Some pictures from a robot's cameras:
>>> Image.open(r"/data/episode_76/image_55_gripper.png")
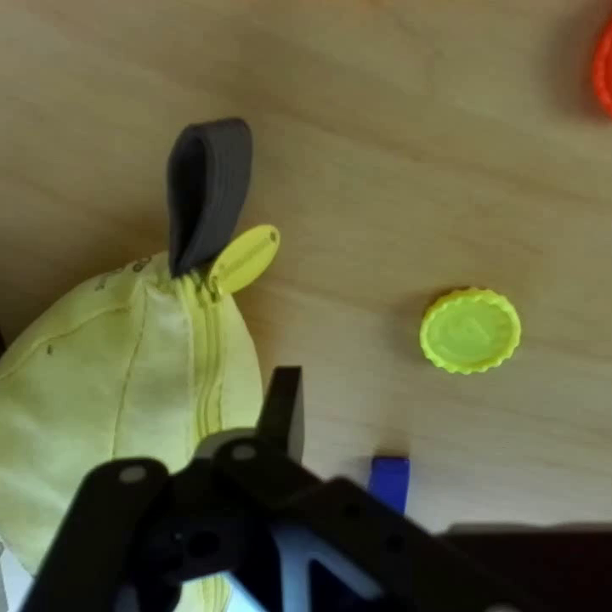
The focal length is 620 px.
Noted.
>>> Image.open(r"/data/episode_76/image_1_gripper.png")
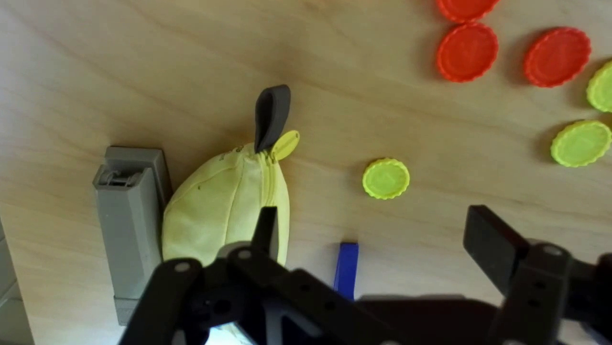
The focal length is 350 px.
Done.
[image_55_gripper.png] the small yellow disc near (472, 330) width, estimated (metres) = 0.032
